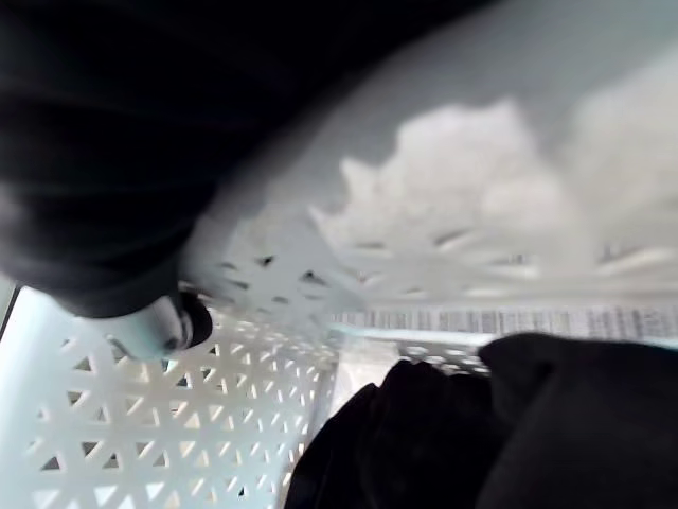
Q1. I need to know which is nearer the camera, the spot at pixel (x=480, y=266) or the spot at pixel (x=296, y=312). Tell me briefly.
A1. The spot at pixel (x=480, y=266), by the look of it.

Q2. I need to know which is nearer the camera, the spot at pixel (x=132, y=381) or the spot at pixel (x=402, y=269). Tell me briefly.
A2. The spot at pixel (x=402, y=269), by the look of it.

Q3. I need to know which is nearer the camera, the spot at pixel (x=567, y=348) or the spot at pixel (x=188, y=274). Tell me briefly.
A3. The spot at pixel (x=567, y=348), by the look of it.

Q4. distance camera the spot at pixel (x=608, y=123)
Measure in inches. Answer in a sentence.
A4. It's roughly 1.4 inches from the lens.

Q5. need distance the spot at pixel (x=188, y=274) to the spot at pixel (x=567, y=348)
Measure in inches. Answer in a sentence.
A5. I'd say 3.6 inches.

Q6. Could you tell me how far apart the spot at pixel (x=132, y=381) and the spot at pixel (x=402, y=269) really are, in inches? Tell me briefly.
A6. Close to 4.1 inches.

